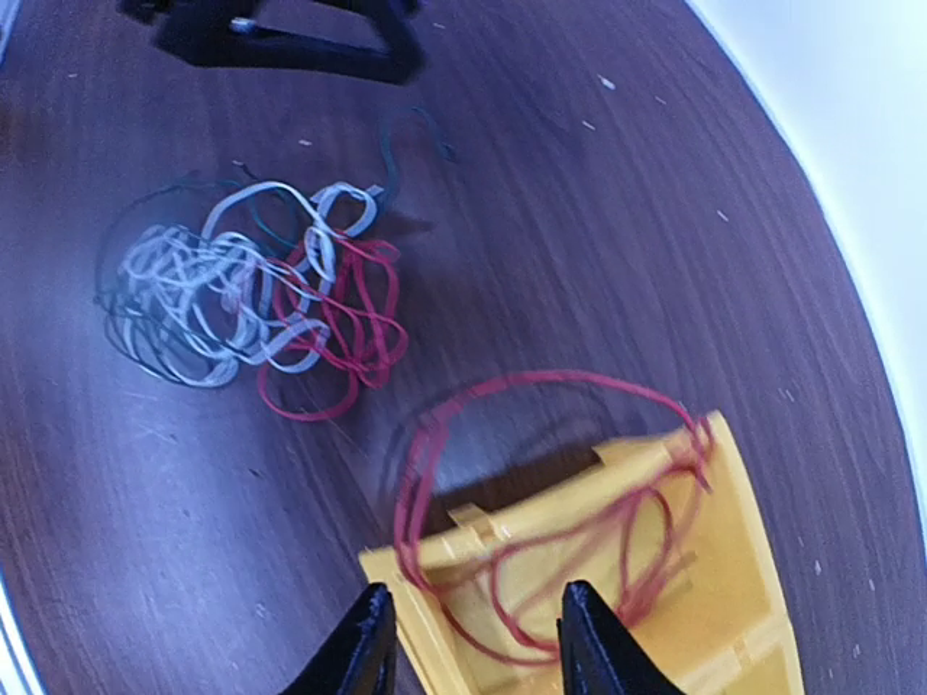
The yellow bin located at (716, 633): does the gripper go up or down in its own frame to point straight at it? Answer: down
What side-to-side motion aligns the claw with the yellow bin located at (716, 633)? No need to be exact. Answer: 12cm right
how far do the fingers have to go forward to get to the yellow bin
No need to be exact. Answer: 5cm
